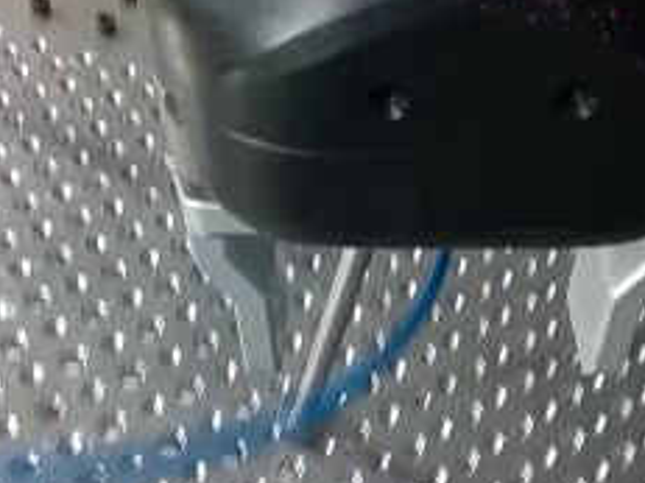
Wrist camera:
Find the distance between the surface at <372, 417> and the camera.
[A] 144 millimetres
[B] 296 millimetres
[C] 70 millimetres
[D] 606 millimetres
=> B
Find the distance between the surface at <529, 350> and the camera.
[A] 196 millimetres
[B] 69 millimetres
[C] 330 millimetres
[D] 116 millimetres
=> C
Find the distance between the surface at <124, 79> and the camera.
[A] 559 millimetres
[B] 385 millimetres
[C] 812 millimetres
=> B
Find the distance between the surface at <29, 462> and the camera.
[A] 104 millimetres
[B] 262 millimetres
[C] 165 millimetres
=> B
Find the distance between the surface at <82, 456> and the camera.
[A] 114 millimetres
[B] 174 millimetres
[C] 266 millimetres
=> C
